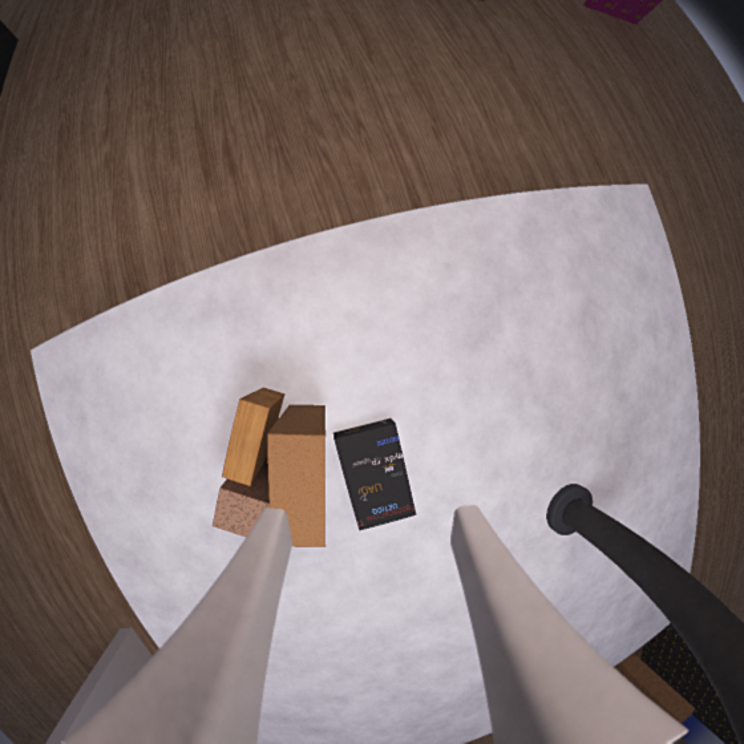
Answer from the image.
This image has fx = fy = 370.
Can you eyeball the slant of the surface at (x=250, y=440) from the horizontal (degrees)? 0
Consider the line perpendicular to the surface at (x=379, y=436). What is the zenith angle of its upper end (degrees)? 1
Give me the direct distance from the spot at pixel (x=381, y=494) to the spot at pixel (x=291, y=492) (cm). 19
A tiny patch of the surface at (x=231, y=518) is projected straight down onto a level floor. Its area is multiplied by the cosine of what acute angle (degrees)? 0
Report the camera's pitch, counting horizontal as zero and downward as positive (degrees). 82
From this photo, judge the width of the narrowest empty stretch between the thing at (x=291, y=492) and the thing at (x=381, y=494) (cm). 1
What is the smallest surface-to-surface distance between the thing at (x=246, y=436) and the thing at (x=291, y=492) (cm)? 1
